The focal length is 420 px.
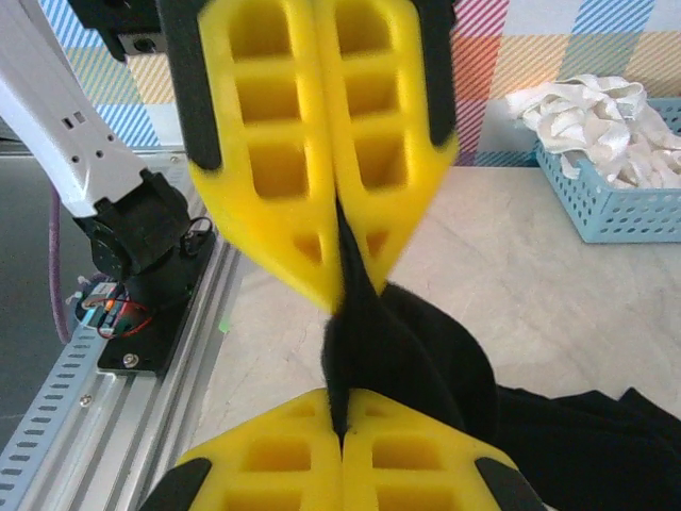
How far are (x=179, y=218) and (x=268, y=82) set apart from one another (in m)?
0.347

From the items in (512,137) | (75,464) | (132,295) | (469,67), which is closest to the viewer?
(75,464)

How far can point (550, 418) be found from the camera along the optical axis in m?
0.322

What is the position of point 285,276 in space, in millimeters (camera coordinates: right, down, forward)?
(-10, 4, 82)

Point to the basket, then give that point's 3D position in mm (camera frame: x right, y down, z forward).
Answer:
(596,202), at (287, -60, 457)

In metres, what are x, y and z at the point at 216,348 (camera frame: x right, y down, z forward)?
(-0.120, 0.092, 0.421)

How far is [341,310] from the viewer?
8.0cm

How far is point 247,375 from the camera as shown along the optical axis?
396 millimetres

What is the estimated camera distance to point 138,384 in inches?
15.57

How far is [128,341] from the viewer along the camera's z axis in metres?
0.419

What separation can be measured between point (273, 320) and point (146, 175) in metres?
0.187

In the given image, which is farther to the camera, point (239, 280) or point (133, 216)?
point (239, 280)

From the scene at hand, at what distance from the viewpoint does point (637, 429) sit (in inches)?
12.03

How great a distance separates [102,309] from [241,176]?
0.438m

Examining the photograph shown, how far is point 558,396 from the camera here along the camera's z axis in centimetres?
36.7

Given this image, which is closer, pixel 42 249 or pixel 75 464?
pixel 75 464

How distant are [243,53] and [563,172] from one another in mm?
529

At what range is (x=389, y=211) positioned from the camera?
3.14 inches
